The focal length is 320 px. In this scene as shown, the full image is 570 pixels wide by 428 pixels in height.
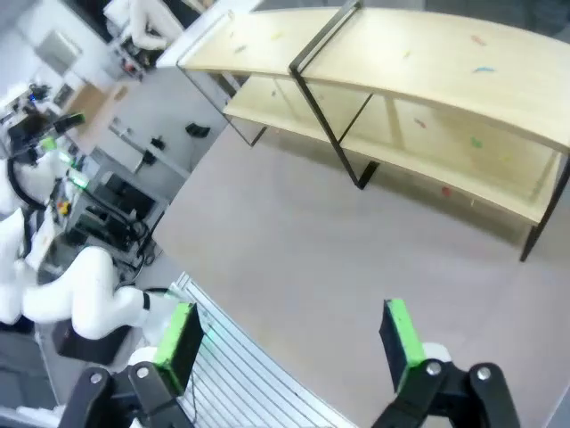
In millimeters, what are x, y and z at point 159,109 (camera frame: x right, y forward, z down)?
(-1480, 3457, -1305)

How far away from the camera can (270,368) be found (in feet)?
2.61

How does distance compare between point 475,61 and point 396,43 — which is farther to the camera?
point 396,43

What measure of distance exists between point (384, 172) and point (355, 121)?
0.526 feet

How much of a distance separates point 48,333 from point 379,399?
365.9 centimetres

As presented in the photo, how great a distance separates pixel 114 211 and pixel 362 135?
2204 mm

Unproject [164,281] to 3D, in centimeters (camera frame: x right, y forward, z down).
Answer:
(-89.7, 224.9, 45.3)

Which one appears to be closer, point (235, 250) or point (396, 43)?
point (396, 43)

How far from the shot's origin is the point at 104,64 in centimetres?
493.9

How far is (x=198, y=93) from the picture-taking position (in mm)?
3115

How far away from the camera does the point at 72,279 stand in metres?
0.75

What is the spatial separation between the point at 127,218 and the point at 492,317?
8.184 ft

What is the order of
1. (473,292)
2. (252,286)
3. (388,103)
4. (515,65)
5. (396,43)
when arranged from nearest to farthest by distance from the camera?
(515,65), (396,43), (473,292), (388,103), (252,286)

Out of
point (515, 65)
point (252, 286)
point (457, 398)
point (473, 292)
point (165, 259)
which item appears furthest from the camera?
point (165, 259)

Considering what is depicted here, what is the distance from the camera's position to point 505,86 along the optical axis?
0.29 m

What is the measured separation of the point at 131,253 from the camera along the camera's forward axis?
7.843 feet

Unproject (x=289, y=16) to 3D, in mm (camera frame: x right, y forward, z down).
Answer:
(7, 577, -421)

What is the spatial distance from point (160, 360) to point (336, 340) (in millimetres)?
553

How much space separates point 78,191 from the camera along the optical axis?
187.0 cm

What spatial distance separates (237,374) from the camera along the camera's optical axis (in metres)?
0.83

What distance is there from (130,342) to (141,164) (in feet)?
5.91

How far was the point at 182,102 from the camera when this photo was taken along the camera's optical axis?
10.590 ft

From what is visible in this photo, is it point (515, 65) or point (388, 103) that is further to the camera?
point (388, 103)
